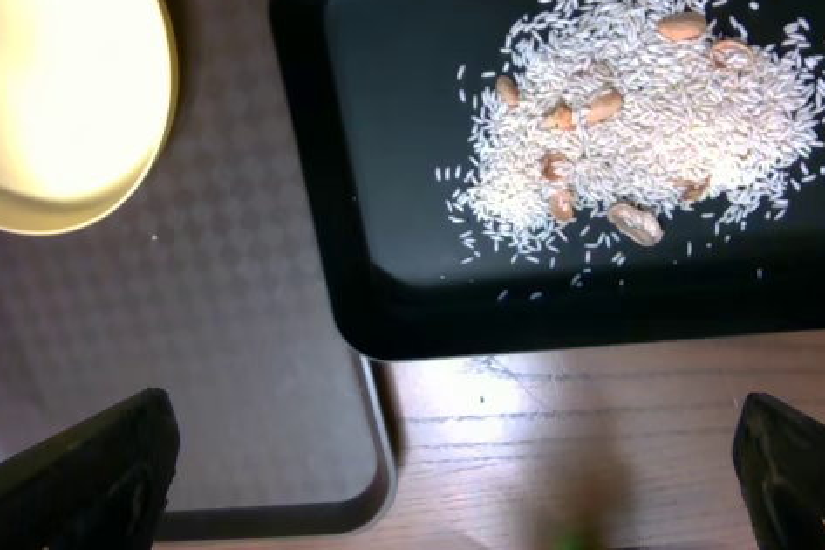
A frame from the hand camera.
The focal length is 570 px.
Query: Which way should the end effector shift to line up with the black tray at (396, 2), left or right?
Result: left
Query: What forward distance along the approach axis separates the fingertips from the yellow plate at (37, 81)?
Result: 23.2 cm
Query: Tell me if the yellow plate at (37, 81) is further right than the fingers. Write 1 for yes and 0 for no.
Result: 0
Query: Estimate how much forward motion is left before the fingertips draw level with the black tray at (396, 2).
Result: 21.3 cm
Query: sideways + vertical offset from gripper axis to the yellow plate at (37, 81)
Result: left by 22.1 cm, up by 2.1 cm
